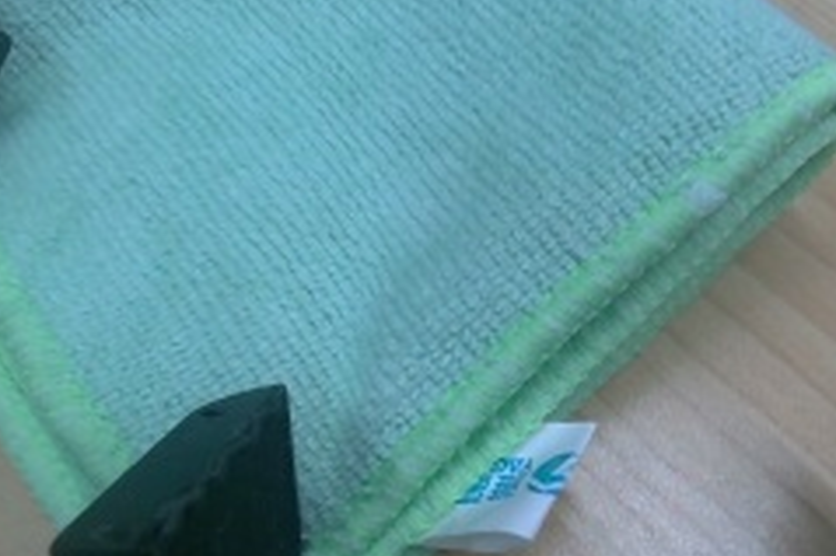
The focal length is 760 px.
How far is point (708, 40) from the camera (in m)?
0.107
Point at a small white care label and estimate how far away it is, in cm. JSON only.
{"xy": [494, 522], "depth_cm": 10.2}
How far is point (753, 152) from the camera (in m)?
0.103
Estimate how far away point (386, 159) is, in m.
0.115
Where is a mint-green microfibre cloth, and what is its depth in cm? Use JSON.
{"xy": [372, 187], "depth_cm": 11.4}
